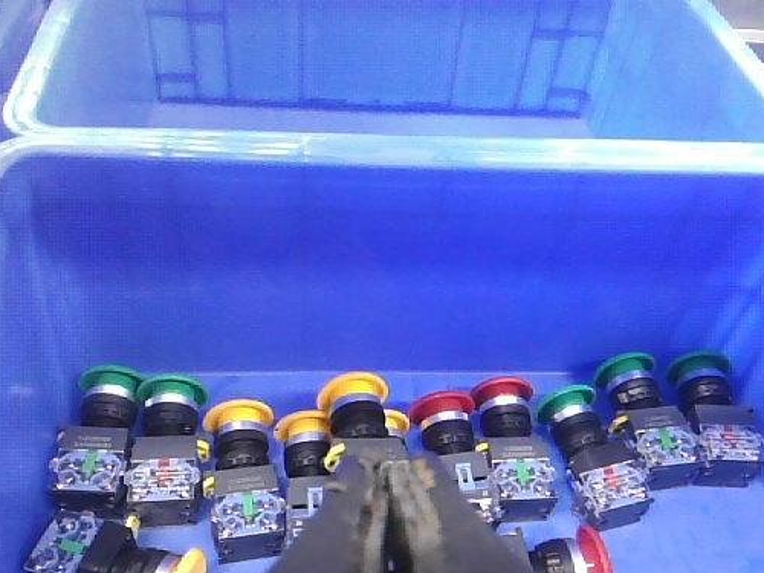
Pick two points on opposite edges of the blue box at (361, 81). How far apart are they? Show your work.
Actual size: about 41.8 cm
Edges: (19, 81), (761, 81)
Apparent size = 761 - 19 = 742 px
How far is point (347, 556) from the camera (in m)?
0.09
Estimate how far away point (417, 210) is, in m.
0.38
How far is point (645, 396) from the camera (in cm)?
44.4
